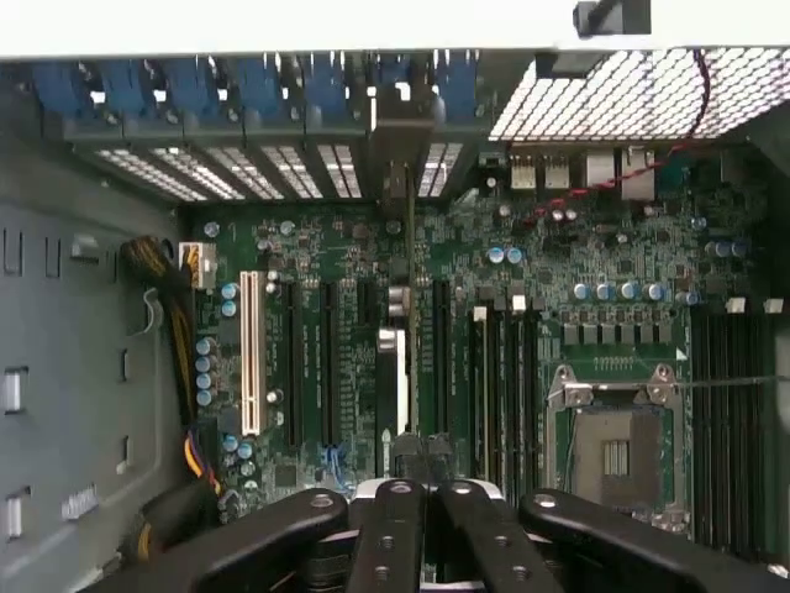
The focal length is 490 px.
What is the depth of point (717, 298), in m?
0.267
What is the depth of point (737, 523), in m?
0.264
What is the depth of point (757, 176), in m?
0.267
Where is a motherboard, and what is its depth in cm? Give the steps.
Position in the image: (531, 305)
Endpoints: (196, 346), (692, 343)
Span in the image = √((692 − 196)² + (346 − 343)²) = 496 px
True span ≈ 27.2 cm
Depth = focal length × true span / span in the image = 490 × 27.2 / 496 = 26.9 cm
